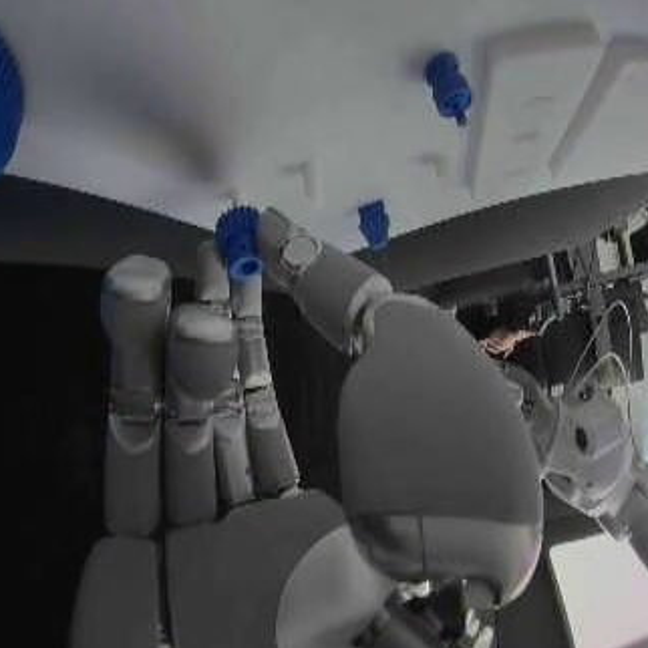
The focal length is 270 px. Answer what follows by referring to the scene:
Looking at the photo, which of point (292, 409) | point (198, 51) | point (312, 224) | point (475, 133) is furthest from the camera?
point (292, 409)

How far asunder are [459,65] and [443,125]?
3.4cm

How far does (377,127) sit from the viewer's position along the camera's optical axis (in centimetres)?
11.1

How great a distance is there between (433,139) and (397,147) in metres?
0.020

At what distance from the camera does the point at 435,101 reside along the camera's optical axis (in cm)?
8.2

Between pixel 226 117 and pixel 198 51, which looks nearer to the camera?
pixel 198 51

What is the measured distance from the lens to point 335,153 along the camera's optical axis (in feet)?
0.410

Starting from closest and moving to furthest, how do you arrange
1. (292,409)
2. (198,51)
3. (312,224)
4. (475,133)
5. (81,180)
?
1. (198,51)
2. (81,180)
3. (475,133)
4. (312,224)
5. (292,409)

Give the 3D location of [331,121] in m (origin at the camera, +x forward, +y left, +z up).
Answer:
(0.104, -0.004, 0.069)

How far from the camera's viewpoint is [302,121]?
0.100 metres

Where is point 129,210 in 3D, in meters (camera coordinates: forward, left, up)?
(0.122, 0.107, 0.052)

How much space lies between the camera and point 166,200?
121 mm

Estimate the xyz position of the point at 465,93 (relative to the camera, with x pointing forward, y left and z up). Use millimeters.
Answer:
(76, -51, 65)

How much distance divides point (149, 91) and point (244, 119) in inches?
1.46

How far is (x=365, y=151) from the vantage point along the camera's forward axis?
5.03 inches

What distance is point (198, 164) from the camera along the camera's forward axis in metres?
0.105

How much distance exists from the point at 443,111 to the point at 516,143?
71mm

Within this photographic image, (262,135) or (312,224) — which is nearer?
(262,135)

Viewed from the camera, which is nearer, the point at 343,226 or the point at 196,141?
the point at 196,141

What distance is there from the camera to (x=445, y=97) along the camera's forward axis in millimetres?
78

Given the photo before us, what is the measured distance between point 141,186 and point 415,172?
15.1 cm

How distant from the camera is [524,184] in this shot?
0.173 m
